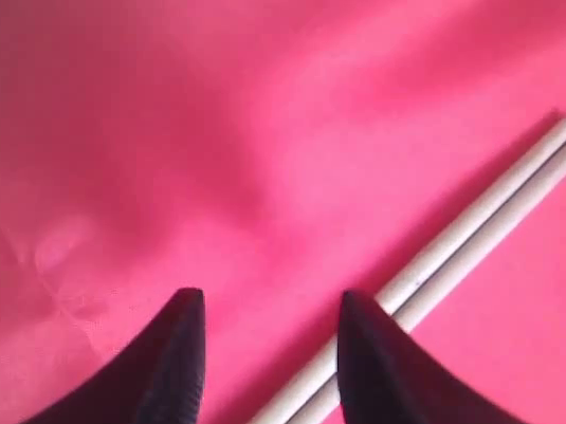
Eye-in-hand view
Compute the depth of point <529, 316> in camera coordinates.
about 14.8 centimeters

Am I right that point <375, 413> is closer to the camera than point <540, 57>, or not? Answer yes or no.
yes

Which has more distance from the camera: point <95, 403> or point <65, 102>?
point <65, 102>

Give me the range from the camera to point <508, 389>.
about 14.8 centimeters

